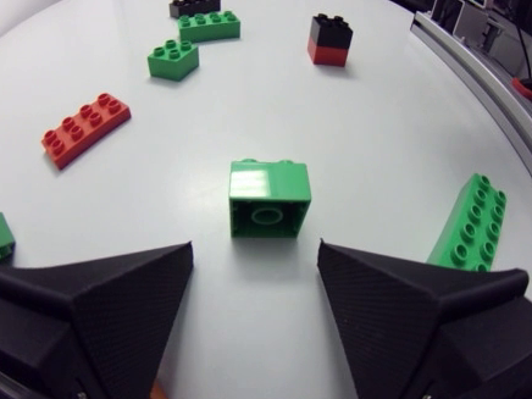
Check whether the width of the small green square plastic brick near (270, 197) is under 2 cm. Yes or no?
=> no
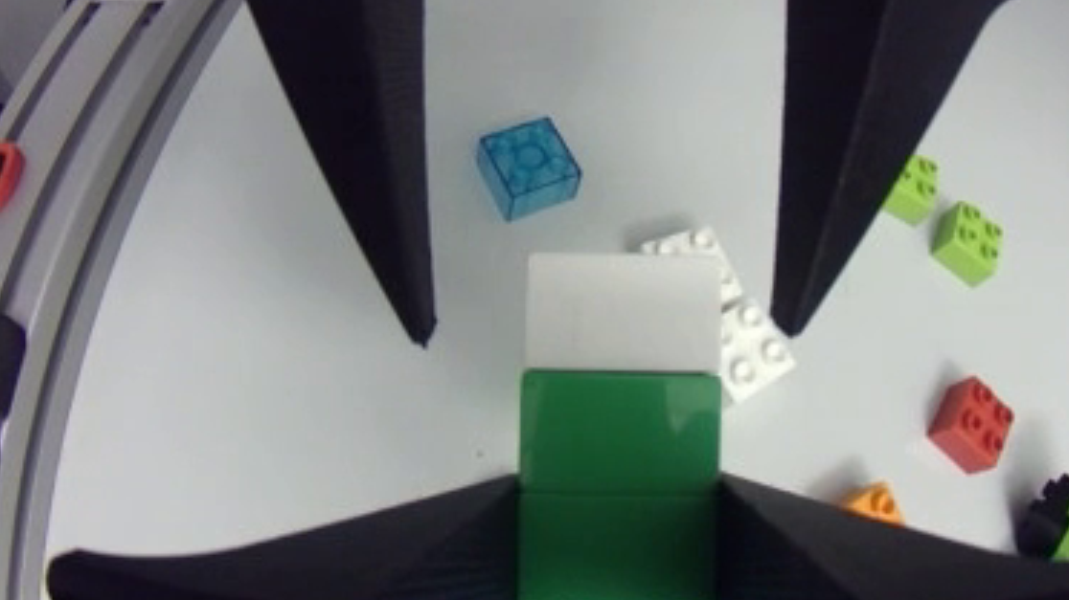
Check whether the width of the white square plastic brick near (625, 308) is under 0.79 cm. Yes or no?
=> no
